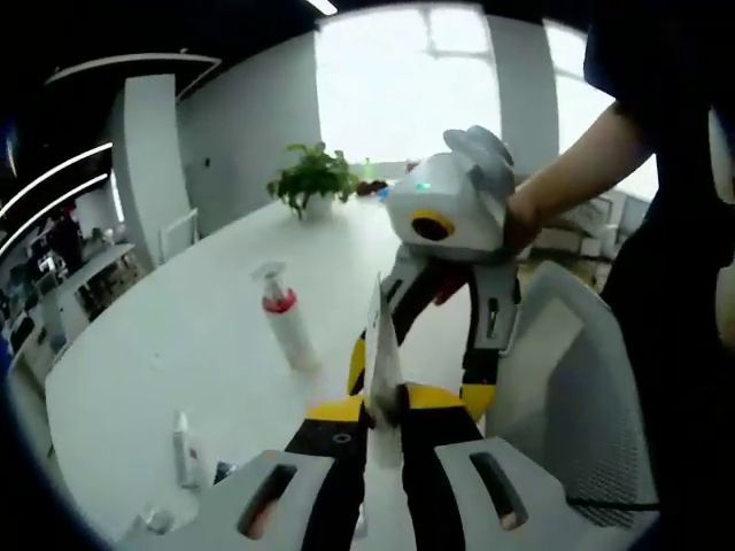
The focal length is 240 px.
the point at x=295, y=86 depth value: 195.6 centimeters
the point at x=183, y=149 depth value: 248.4 centimeters
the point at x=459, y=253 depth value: 15.4 centimeters
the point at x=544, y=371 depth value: 24.8 centimeters
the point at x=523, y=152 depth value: 181.4 centimeters
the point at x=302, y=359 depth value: 31.5 centimeters
